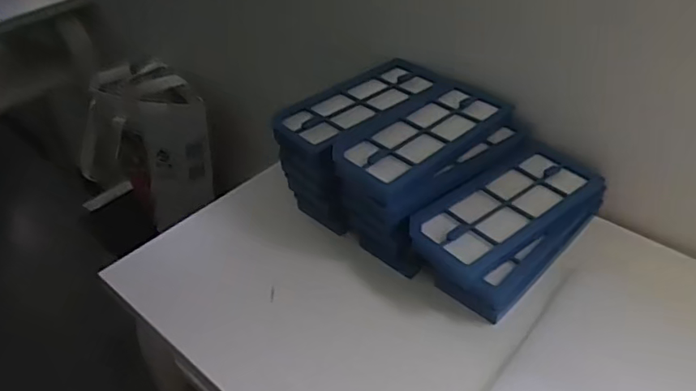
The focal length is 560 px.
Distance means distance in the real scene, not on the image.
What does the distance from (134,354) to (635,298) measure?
2.336ft

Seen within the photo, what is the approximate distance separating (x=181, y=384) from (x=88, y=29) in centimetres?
77.8

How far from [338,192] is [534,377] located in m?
0.28

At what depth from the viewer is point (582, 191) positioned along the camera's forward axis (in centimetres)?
55.2

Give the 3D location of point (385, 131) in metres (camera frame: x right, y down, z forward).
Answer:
(0.038, -0.065, 0.560)

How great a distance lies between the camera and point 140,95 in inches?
38.88

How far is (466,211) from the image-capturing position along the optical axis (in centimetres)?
52.3

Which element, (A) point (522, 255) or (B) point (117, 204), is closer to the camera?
(A) point (522, 255)

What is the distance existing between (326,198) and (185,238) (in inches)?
6.62

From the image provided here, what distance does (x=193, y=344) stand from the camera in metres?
0.67

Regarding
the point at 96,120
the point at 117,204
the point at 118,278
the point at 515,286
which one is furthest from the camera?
the point at 117,204

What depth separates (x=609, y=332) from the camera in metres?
0.57

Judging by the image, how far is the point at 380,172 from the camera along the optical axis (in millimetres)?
506

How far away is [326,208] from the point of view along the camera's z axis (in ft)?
1.85

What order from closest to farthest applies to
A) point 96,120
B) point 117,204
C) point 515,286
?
point 515,286, point 96,120, point 117,204

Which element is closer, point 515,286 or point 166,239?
point 515,286

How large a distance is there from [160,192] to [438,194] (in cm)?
63.4

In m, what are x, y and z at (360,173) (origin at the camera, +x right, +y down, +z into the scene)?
(0.011, -0.020, 0.507)

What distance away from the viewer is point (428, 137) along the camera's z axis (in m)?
0.55

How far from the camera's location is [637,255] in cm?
58.6

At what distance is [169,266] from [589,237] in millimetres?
454

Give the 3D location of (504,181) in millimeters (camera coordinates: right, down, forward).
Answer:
(157, -14, 557)
